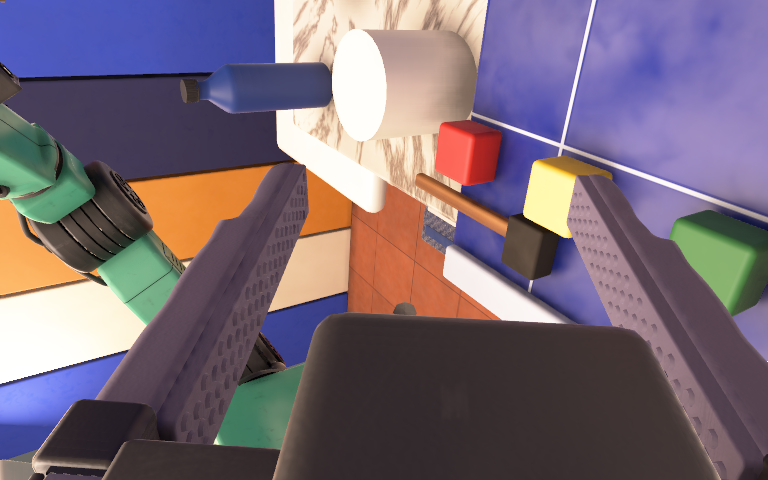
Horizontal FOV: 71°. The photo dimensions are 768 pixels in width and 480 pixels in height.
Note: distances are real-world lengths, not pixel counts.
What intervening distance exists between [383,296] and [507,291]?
6.754 ft

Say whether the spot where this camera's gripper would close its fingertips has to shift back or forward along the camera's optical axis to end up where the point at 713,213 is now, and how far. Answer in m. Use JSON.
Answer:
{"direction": "forward", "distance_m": 0.177}

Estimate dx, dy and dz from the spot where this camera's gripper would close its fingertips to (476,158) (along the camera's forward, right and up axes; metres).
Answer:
(0.323, 0.068, 0.060)

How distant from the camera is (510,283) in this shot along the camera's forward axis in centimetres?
51.6

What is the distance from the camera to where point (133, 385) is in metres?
0.085

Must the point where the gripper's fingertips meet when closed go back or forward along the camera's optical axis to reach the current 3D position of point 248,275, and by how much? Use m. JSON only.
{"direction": "back", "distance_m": 0.054}

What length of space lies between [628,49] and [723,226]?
0.467 feet

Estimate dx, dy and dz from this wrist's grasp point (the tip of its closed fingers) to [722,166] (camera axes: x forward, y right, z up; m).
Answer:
(0.176, 0.199, 0.032)

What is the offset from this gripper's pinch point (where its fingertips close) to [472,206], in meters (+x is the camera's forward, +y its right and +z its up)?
(0.369, 0.072, 0.019)

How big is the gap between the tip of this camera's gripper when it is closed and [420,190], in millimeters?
531

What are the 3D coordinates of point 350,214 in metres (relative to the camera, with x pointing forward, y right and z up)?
(2.656, -0.165, 0.126)

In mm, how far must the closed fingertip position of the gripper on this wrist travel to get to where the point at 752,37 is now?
270

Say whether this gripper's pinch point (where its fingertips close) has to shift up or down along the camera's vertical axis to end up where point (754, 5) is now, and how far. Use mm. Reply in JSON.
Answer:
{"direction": "up", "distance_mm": 122}

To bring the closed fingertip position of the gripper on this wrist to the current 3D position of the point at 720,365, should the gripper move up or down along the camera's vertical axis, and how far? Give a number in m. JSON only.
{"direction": "down", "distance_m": 0.035}

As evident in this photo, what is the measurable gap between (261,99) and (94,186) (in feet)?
1.066

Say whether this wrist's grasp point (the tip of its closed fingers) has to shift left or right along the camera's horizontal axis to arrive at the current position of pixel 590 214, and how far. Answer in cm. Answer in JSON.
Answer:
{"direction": "right", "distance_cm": 3.9}

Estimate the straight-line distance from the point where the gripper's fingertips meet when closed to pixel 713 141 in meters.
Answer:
0.268

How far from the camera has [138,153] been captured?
2004 millimetres

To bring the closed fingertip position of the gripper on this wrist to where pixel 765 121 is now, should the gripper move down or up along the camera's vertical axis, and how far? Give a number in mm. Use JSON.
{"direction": "up", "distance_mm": 56}

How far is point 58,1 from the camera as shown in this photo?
169.0 cm
